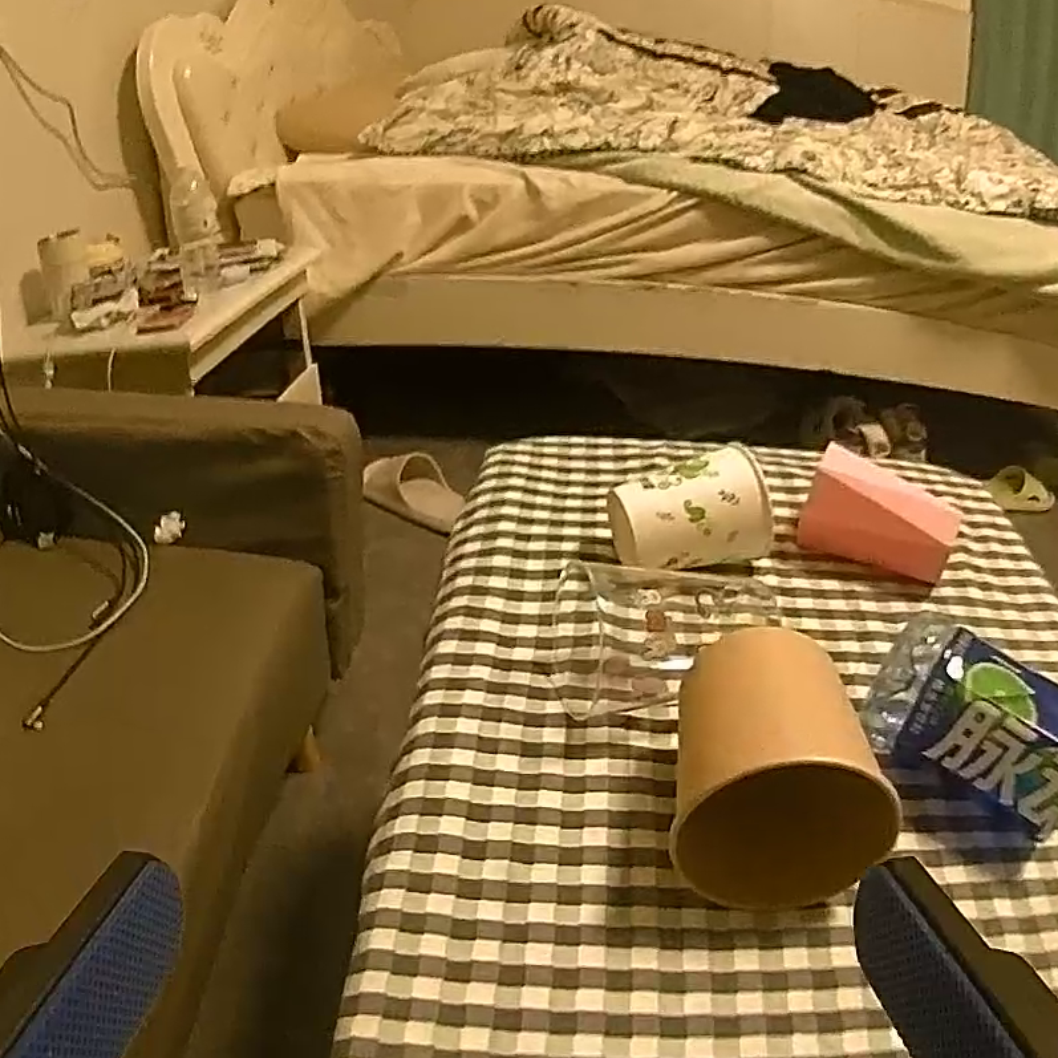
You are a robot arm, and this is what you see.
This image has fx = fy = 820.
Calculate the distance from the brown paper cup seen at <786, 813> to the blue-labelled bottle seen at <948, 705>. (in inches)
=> 3.3 in
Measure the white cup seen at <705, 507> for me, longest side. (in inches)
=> 3.6 in
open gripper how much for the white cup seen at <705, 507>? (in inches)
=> 2.3 in
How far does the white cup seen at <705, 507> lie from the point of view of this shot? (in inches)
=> 17.3 in
